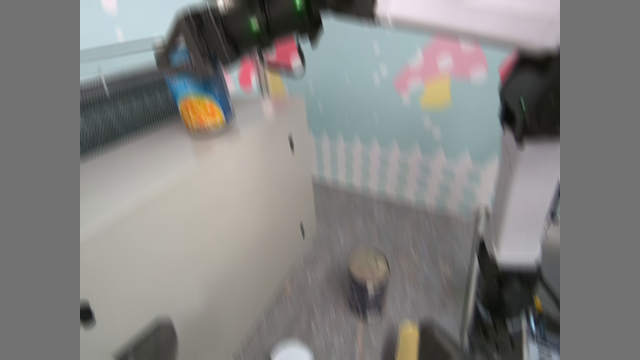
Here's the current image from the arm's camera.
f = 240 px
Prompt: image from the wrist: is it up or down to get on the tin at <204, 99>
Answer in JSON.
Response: {"estimate": "up"}

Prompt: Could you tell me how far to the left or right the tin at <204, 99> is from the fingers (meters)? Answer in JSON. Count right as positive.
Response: {"right_m": -0.125}

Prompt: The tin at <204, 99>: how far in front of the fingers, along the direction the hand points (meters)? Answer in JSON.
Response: {"estimate_m": 0.318}

